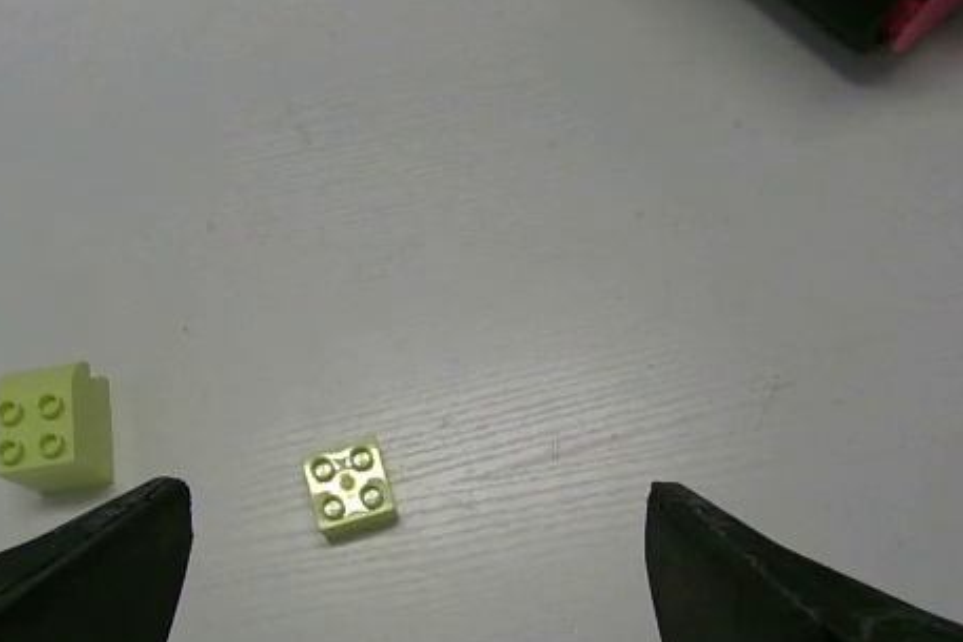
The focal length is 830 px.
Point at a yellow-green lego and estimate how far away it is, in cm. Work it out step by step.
Position in the image: (53, 413)
Edges: (48, 368), (56, 490)
Size in pixels = √((56 − 48)² + (490 − 368)²) = 122 px
True size ≈ 5.0 cm
Distance = focal length × true size ÷ size in pixels = 830 × 5.0 ÷ 122 = 34.0 cm
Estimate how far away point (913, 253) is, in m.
0.375
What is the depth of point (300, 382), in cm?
36.4
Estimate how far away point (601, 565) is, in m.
0.337
